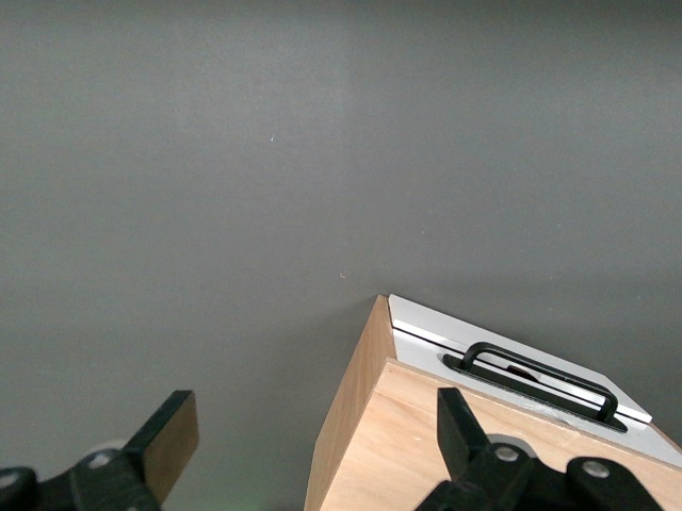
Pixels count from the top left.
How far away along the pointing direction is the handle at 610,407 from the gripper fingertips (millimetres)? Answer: Roughly 248 millimetres
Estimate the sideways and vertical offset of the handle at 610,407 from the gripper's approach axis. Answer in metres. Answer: 0.283 metres right and 0.111 metres down
